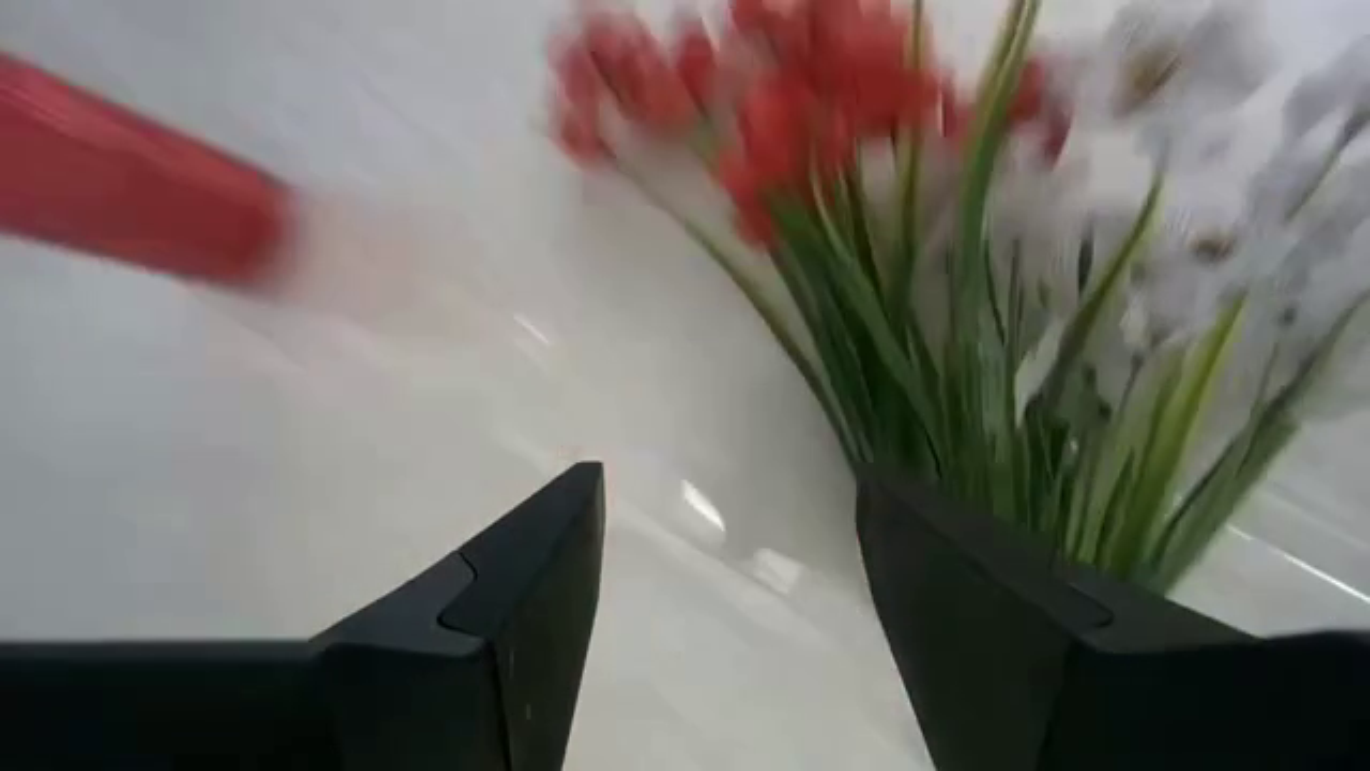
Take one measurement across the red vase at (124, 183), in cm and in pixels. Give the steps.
Real span ≈ 4.6 cm
Opposite edges: (94, 251), (152, 122)
Span in the image = √((152 − 94)² + (251 − 122)²) = 141 px
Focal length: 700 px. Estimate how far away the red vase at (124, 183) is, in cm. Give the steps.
Depth = focal length × real span / span in the image = 700 × 4.6 / 141 = 22.8 cm
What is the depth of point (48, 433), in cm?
26.5
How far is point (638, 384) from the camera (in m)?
0.222
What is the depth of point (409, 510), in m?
0.236
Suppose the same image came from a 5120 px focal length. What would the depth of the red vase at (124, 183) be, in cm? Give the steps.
Depth = focal length × real span / span in the image = 5120 × 4.6 / 141 = 167.0 cm
